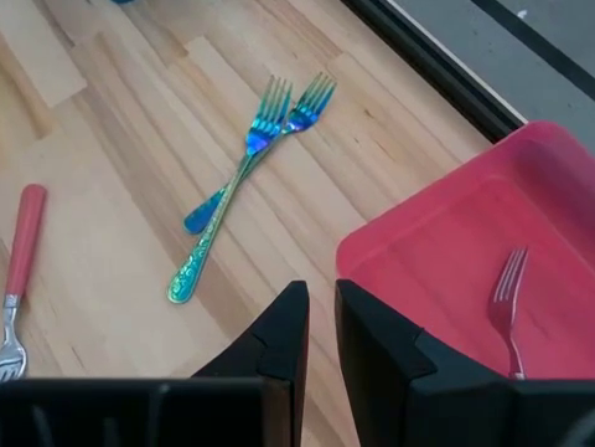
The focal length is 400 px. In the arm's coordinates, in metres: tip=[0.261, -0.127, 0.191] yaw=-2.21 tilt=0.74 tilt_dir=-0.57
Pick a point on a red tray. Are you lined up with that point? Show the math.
Red tray: at (588, 212)
Spot straight below the gripper: (317, 351)
Error right in the image ≈ 0.194 m
Error up in the image ≈ 0.091 m
Image right, in the arm's axes = (cos(yaw), sin(yaw)) = (cos(-2.21), sin(-2.21)) = (-0.597, -0.803)
Image up, in the arm's axes = (-sin(yaw), cos(yaw)) = (0.803, -0.597)
Move = error right × image right + error up × image up = 0.194 × (-0.597, -0.803) + 0.091 × (0.803, -0.597) = (-0.043, -0.210) m
Goal = tip + move = (0.261, -0.127) + (-0.043, -0.210) = (0.218, -0.337) m
Distance to move = √((-0.043)² + (-0.210)²) = 0.214 m
Lined up (within 0.02 m)? 0.214 ≥ 0.02, so no
